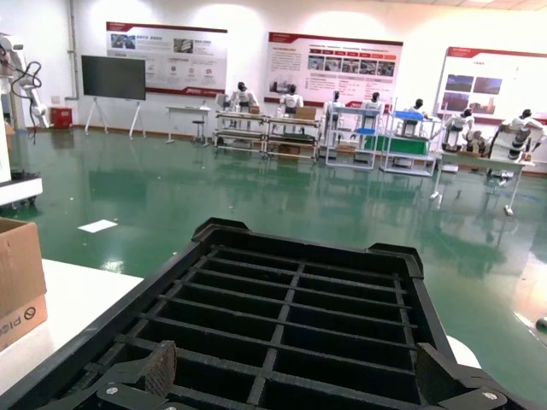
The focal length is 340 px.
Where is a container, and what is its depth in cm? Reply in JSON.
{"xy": [300, 282], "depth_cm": 47.4}
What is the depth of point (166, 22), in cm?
610.9
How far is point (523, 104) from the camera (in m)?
5.245
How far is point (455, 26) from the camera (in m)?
5.297
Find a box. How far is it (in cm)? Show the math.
Location: (16, 272)
Endpoints: (23, 221), (23, 336)
Span in pixels = 336 − 221 = 115 px
Actual span ≈ 17.0 cm
Depth = focal length × actual span ÷ span in pixels = 340 × 17.0 ÷ 115 = 50.3 cm
